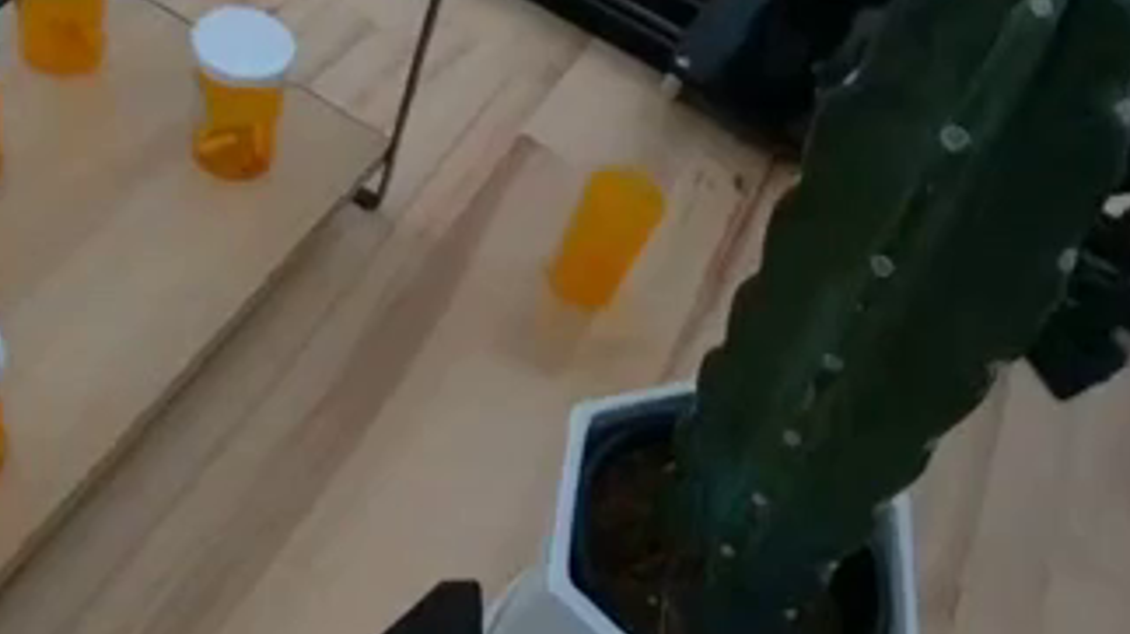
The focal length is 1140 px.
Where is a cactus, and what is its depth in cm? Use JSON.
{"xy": [974, 134], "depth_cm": 23.1}
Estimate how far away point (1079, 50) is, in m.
0.222
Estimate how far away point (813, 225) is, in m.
0.282
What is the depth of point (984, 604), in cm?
57.9
